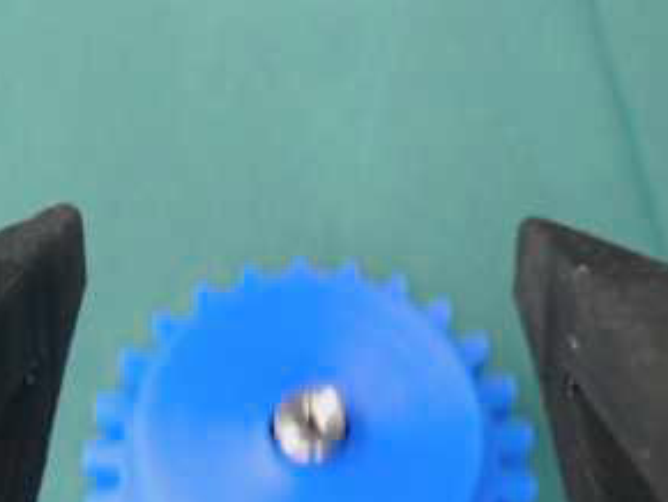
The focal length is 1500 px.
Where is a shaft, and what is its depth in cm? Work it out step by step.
Position in the image: (312, 420)
Edges: (272, 439), (346, 414)
Apparent size = sqrt((346 - 272)**2 + (439 - 414)**2) = 78 px
Physical size ~ 1.3 cm
Depth = focal length * physical size / apparent size = 1500 * 1.3 / 78 = 25.0 cm
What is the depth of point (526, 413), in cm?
29.9
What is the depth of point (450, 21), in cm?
34.9
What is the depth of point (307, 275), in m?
0.27
